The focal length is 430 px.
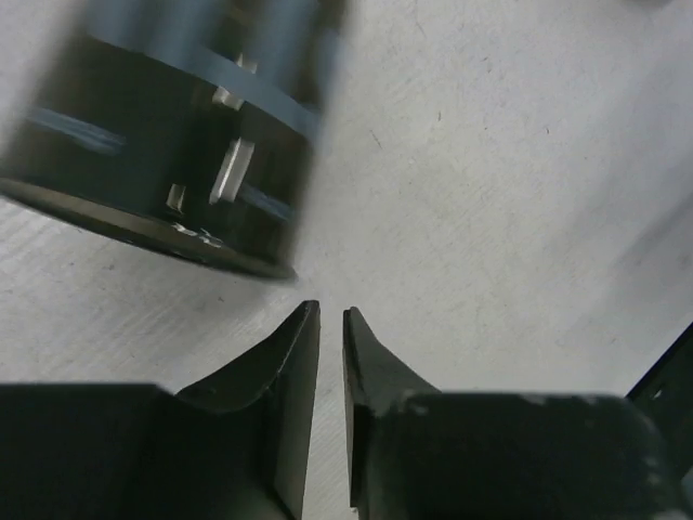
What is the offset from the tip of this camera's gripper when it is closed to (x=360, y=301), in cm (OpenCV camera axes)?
(1.3, 0.1, 6.3)

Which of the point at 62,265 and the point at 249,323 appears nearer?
the point at 62,265

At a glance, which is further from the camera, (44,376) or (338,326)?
(338,326)

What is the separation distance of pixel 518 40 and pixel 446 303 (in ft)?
0.460

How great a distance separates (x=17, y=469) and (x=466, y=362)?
24.4 centimetres

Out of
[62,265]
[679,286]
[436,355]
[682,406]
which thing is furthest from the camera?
[682,406]

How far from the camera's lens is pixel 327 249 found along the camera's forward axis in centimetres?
19.8

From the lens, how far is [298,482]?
108 millimetres

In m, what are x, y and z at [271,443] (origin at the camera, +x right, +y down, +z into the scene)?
(-0.012, 0.029, 0.068)

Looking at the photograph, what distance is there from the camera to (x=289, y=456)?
89 millimetres

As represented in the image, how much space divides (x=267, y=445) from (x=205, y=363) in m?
0.132

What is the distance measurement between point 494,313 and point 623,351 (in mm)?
139

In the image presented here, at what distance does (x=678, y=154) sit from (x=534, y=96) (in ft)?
0.456

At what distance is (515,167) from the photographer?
23.2 centimetres

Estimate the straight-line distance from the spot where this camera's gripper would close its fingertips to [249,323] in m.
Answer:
0.057

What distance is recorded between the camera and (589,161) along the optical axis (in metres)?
0.253

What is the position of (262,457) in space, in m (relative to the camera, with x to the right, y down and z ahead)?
(-0.012, 0.028, 0.061)

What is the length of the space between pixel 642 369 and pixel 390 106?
29.6 cm

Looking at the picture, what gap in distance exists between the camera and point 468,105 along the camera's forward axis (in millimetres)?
210

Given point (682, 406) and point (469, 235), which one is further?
point (682, 406)

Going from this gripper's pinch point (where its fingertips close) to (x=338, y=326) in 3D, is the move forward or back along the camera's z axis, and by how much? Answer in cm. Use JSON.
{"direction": "forward", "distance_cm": 6.1}

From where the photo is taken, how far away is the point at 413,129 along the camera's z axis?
202mm

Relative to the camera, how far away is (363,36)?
182mm

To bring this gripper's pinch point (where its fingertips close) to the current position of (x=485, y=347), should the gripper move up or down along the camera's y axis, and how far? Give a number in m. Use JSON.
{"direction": "down", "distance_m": 0.032}

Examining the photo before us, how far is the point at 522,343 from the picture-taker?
267 millimetres

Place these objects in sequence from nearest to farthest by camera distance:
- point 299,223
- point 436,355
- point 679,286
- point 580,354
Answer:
1. point 299,223
2. point 436,355
3. point 580,354
4. point 679,286

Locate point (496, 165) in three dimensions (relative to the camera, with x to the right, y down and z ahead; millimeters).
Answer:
(81, -53, 226)
